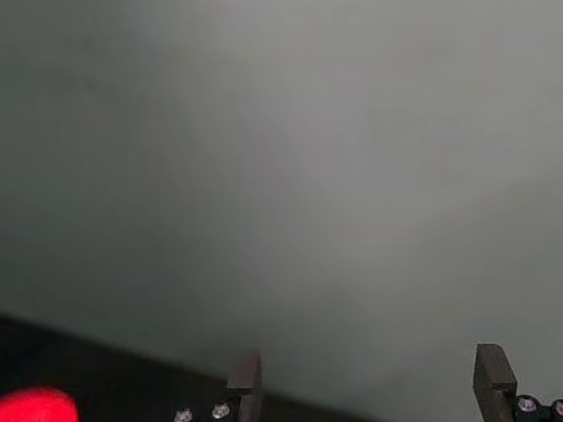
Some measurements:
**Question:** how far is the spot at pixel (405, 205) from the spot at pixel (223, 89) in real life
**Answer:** 28.3 centimeters

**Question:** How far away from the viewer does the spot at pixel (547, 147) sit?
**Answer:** 61.9 centimeters

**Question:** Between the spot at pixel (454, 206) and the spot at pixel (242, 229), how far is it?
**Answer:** 29.1 centimeters

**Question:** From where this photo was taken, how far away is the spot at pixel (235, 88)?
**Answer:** 68.8 centimeters

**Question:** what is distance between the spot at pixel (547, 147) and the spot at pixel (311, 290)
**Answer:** 37.0 centimeters

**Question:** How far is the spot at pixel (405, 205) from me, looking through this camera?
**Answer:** 68.9 centimeters

